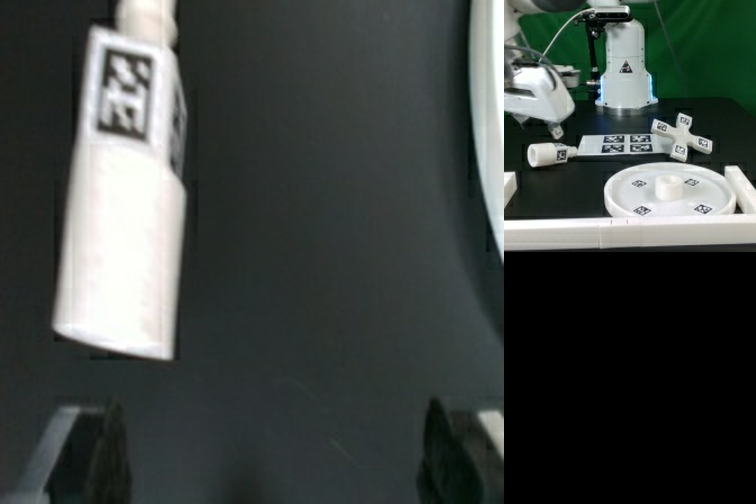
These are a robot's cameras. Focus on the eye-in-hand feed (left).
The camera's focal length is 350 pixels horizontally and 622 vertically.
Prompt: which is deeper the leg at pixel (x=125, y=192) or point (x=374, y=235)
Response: Point (x=374, y=235)

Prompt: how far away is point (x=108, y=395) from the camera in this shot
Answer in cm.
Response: 16.2 cm

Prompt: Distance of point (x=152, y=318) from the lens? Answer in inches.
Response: 4.8 in

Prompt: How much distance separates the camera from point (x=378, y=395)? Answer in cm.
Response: 16.5 cm

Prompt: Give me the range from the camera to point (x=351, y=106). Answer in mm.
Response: 171 mm

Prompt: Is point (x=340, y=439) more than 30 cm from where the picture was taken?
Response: No

